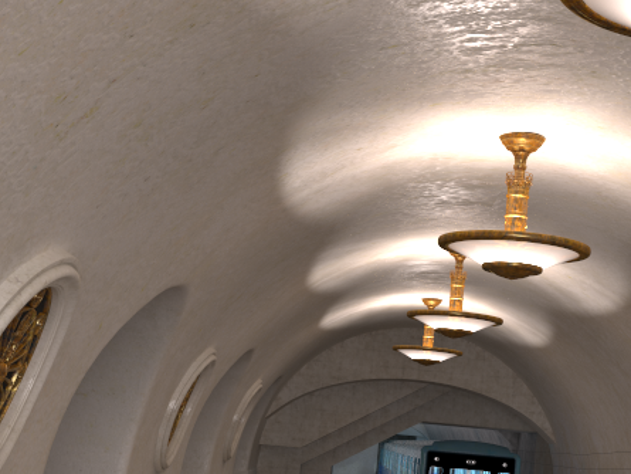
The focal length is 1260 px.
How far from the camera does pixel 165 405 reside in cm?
1084

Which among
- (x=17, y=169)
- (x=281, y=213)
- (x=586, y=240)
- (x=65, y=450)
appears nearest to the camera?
(x=17, y=169)

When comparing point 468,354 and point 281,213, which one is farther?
point 468,354

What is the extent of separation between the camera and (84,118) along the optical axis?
481 centimetres

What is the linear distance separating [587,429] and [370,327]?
4438 mm

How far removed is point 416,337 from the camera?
73.9ft

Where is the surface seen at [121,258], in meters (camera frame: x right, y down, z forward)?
(-1.03, 0.12, 6.75)

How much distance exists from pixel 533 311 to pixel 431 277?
152 cm

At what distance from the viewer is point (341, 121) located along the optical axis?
7.27 metres

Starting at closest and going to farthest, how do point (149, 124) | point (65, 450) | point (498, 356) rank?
point (149, 124)
point (65, 450)
point (498, 356)

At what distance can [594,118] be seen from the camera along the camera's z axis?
7.69 meters

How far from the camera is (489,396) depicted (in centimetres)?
2232

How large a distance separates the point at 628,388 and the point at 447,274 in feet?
8.54

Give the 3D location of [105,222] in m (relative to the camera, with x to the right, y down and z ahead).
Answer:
(-0.99, -0.07, 6.02)

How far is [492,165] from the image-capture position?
924 centimetres

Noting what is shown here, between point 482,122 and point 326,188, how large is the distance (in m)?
1.38

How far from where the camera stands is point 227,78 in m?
5.58

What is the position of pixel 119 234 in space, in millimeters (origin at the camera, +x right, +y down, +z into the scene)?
(-979, -7, 6386)

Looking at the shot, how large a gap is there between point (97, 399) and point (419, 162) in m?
3.16

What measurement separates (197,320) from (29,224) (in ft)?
16.3

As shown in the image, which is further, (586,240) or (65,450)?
(586,240)

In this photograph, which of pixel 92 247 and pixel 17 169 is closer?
pixel 17 169

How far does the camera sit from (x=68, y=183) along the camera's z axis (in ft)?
17.1
